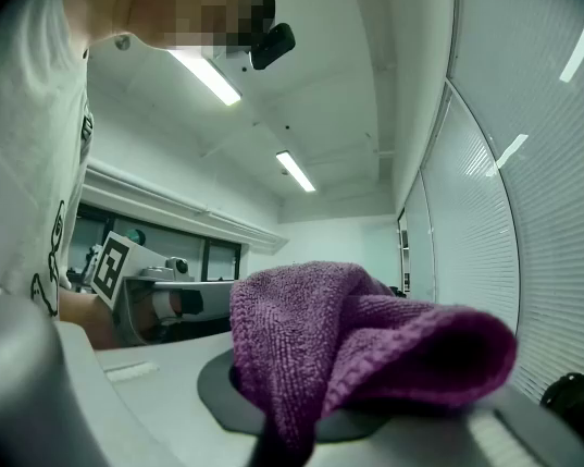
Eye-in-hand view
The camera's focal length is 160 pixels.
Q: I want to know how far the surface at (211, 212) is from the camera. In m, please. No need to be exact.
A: 2.36 m
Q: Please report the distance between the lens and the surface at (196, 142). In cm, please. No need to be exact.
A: 249 cm
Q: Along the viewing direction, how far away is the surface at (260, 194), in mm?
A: 3983 mm
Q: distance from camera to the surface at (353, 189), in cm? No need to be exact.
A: 383 cm
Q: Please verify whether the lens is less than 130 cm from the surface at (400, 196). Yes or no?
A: No
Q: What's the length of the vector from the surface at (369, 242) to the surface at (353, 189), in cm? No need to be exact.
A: 136 cm
